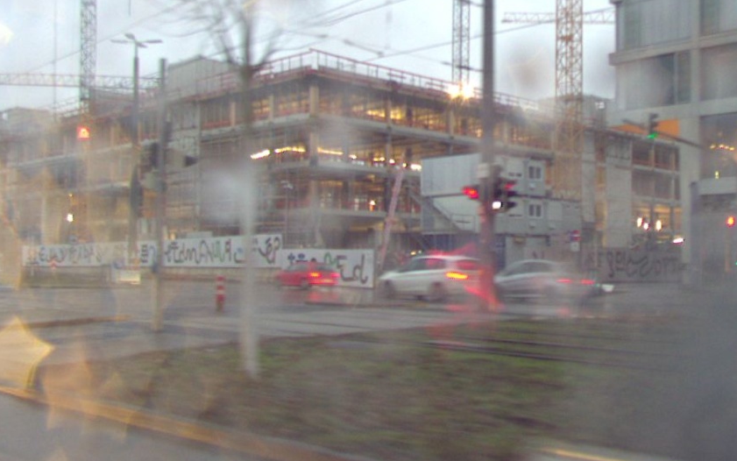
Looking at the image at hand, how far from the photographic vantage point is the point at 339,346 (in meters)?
12.9

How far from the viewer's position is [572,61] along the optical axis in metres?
73.6

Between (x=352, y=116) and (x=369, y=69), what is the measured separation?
3992 millimetres

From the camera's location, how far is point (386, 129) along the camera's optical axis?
246 ft

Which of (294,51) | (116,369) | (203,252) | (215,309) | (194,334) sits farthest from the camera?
(203,252)

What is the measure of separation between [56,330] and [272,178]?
180 feet

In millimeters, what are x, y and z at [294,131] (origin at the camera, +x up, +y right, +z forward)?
(7862, -5960, 72254)

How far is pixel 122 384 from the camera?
9985mm

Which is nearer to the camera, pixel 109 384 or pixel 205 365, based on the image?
pixel 109 384

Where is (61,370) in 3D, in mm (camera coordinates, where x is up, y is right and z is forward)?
(-1698, -3797, 11284)

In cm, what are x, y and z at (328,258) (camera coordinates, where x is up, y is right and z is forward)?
(-159, -225, 5043)

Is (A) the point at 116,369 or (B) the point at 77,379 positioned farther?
(A) the point at 116,369

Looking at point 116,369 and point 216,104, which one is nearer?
point 116,369

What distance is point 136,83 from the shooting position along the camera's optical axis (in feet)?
152

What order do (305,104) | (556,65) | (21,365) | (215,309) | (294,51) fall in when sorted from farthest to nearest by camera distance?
1. (305,104)
2. (556,65)
3. (215,309)
4. (21,365)
5. (294,51)

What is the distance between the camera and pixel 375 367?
10.9 meters

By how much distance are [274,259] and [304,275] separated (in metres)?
10.9

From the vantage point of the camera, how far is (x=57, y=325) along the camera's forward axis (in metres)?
16.8

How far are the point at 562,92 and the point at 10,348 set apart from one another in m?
65.6

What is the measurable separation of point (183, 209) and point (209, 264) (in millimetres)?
18616

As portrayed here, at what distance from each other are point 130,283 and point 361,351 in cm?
3508

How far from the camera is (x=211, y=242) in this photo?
73.4 metres

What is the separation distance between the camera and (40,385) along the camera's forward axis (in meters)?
9.75
